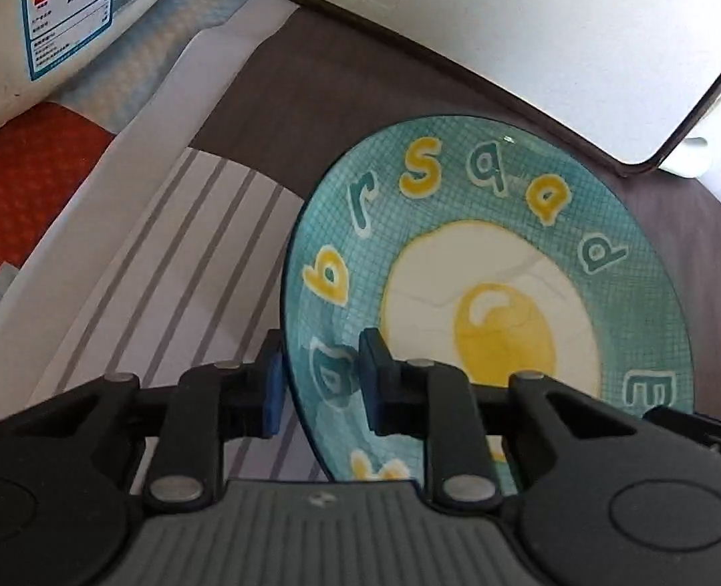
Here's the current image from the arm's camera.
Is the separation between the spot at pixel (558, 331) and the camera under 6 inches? no
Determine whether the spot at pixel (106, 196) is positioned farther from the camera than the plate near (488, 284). no
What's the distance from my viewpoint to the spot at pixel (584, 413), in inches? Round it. roughly 3 inches
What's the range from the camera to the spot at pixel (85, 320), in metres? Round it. roughly 0.16 metres
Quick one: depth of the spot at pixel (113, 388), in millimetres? roughly 88 millimetres
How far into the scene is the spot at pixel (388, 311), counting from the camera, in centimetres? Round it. roughly 19 centimetres
